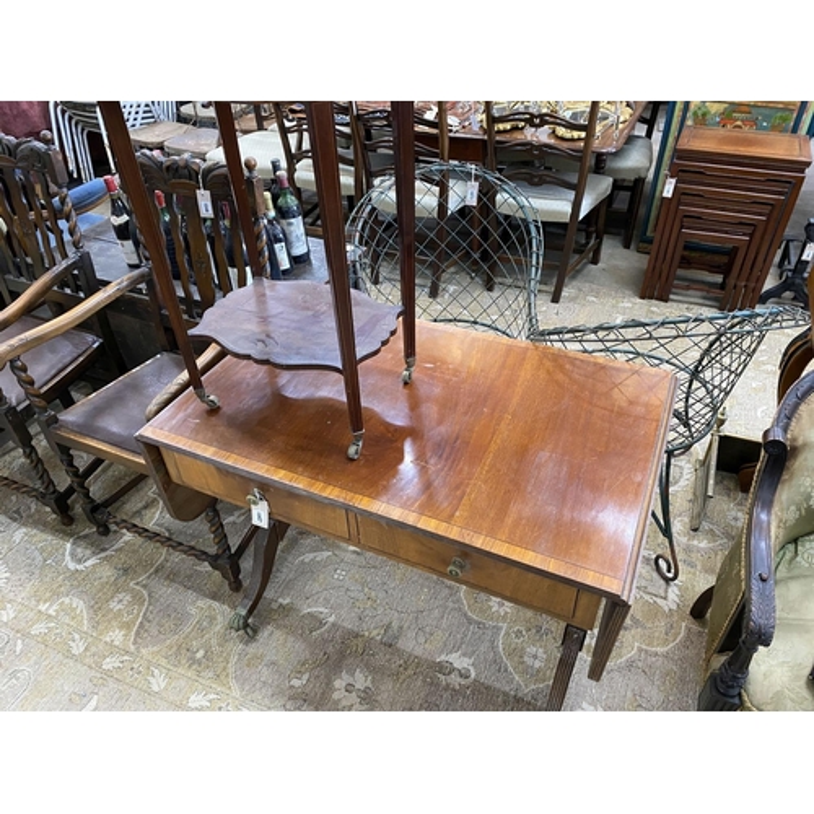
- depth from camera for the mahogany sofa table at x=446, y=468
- 4.7 feet
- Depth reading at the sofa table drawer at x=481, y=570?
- 4.5 feet
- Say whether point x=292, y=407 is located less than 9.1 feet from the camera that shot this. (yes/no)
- yes
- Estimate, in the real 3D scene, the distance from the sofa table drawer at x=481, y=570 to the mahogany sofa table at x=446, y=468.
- 0.6 feet
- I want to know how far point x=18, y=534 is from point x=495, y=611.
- 4.0 feet
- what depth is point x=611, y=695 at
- 5.7 feet
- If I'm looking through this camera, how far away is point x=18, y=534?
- 6.7 feet
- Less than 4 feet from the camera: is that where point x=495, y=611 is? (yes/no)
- no
